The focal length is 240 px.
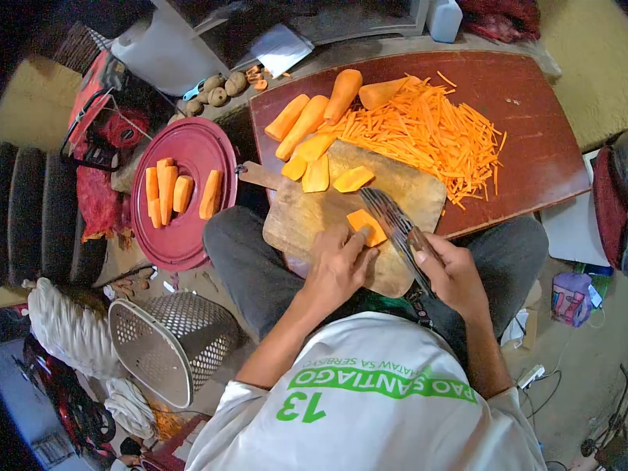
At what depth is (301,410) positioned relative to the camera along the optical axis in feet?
0.66

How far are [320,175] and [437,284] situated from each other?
26.9cm

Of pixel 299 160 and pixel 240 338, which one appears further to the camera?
pixel 240 338

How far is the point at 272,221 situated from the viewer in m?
0.45

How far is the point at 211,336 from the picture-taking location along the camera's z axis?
2.435ft

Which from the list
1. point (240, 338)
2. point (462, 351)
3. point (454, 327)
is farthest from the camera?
point (240, 338)

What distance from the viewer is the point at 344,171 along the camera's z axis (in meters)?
0.42

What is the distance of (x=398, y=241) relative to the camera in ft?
1.27

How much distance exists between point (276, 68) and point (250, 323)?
2.147 feet

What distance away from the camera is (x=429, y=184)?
0.39m

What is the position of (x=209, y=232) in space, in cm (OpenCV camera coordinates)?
(-22.0, -0.9, 47.1)

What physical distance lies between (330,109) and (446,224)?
31.2 centimetres

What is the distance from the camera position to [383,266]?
406 mm

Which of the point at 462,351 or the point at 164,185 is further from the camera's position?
the point at 164,185

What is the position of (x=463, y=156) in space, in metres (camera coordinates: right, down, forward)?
(0.274, -0.154, 0.369)

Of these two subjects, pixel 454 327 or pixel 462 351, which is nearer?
pixel 462 351

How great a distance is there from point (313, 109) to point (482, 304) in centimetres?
45.1

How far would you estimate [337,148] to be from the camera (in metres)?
0.42

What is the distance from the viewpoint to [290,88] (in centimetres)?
46.9

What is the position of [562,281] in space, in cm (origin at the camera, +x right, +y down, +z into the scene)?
(111.6, 19.2, 62.4)

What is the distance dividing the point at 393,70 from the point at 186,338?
3.049 feet

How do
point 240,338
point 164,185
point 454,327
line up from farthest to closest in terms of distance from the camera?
point 240,338, point 164,185, point 454,327

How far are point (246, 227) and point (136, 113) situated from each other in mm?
722
